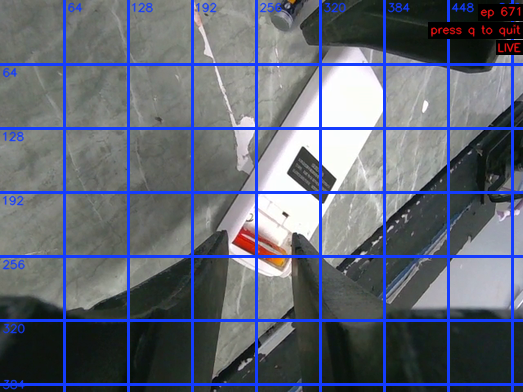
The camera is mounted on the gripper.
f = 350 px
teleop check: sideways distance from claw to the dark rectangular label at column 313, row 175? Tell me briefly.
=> Just about 2.7 cm right.
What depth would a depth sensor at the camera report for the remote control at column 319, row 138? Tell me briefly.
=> Around 19.0 cm.
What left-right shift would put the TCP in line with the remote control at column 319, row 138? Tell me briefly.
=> Should be 3.0 cm right.
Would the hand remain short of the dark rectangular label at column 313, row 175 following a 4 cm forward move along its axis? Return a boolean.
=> True
